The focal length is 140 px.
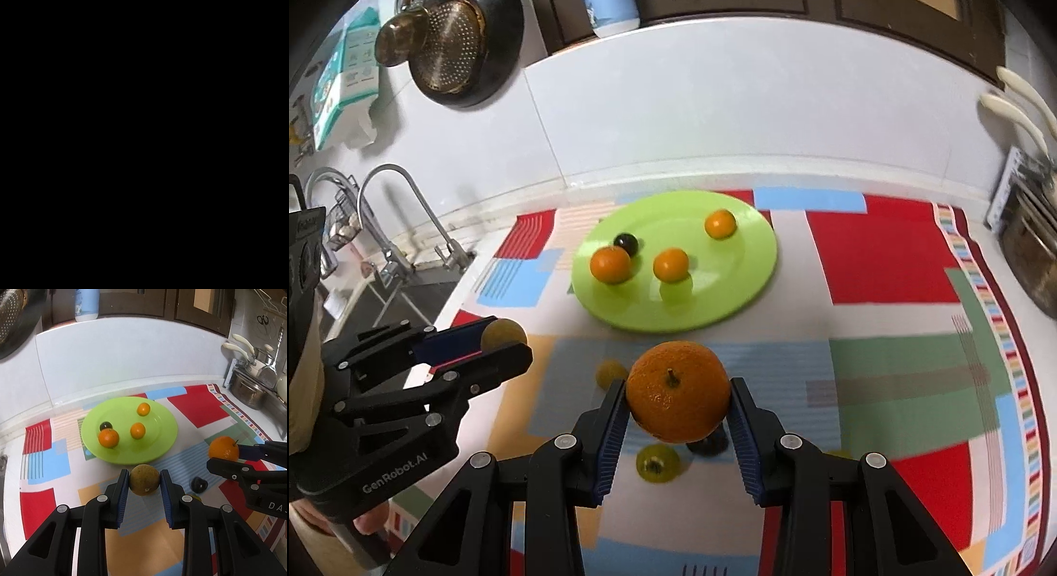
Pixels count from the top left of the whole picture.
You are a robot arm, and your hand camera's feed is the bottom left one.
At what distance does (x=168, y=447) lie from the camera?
0.259m

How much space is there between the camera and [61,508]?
0.197 feet

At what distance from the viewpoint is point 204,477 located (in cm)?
23.4

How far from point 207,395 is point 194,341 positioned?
0.211 meters

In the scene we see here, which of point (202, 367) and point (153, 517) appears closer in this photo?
point (153, 517)

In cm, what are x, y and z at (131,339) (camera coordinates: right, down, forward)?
(-3.1, -23.9, 28.8)

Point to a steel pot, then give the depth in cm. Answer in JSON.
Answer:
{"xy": [247, 392], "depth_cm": 43.6}

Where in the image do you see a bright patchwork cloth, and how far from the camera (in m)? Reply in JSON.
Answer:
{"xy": [197, 408], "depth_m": 0.397}

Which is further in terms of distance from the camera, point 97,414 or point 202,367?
point 202,367

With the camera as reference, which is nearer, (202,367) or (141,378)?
(141,378)

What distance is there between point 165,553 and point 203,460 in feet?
0.640

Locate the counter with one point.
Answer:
[13, 472]

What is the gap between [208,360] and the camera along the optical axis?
1.447 feet

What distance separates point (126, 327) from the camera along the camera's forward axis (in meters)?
0.258

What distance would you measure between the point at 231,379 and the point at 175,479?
0.565 meters

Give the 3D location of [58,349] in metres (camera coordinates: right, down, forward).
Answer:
(-0.193, -0.193, 0.221)

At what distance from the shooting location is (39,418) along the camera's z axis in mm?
290

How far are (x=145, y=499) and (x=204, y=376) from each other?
1.676ft

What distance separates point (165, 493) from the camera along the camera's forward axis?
85 millimetres

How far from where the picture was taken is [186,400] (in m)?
0.422
